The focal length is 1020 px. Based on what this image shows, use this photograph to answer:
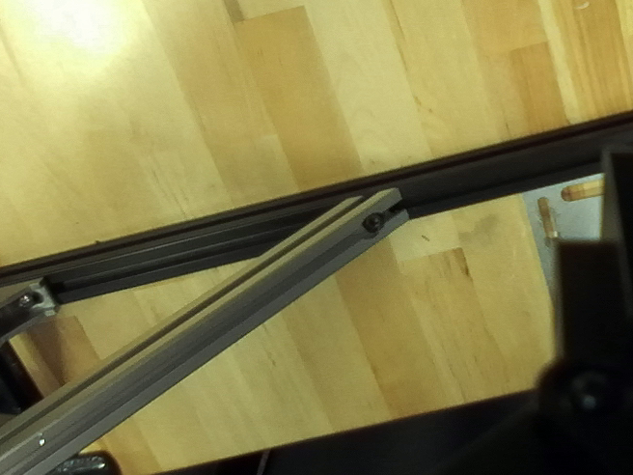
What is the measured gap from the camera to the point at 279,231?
53.0 centimetres

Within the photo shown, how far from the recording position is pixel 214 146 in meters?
0.526

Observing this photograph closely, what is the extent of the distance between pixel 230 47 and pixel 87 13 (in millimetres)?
65

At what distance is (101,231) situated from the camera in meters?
0.559

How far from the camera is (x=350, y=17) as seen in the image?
482 millimetres

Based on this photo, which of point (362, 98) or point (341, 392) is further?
point (341, 392)

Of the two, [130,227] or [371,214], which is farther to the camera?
[130,227]

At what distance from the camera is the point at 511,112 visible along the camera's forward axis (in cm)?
49.4

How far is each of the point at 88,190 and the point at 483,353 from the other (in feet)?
0.739

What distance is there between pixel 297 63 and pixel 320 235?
0.083 meters

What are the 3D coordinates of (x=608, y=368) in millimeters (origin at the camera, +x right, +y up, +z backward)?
(30, -14, -102)

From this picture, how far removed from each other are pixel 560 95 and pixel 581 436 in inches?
16.23

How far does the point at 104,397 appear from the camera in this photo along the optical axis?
16.47 inches

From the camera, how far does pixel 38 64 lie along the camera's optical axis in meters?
0.515

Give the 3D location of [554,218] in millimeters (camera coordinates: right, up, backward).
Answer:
(122, 10, -515)

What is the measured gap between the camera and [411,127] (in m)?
0.505

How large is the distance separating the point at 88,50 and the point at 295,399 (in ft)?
0.735

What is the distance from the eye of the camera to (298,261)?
0.471 meters

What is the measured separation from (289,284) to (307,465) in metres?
0.500

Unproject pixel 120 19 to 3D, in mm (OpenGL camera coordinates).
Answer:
(-88, 101, -498)
